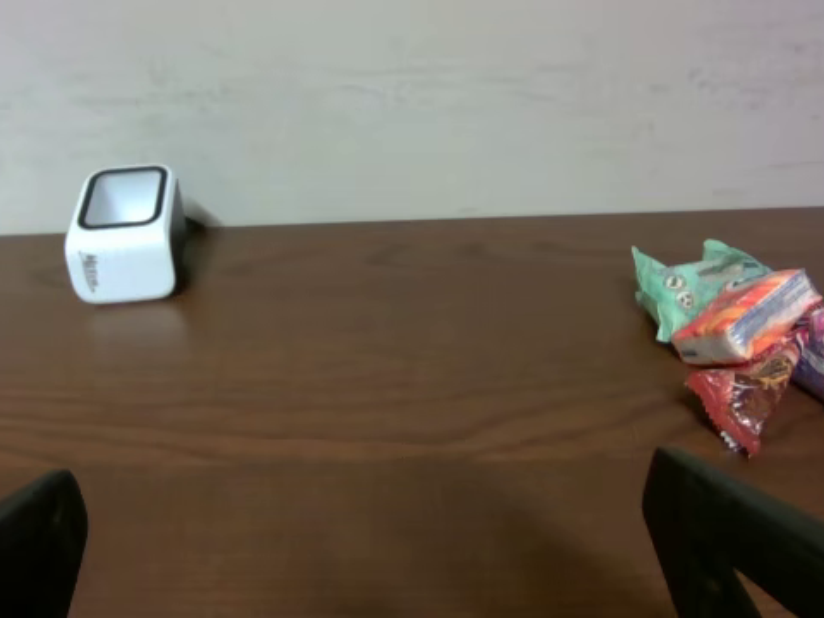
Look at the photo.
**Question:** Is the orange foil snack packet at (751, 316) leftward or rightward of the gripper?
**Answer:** Confirmed: right.

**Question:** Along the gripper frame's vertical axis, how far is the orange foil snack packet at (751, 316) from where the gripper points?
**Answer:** Move the gripper 7.9 cm down.

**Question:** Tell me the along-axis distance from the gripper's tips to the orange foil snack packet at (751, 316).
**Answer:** About 24.4 cm, forward only.

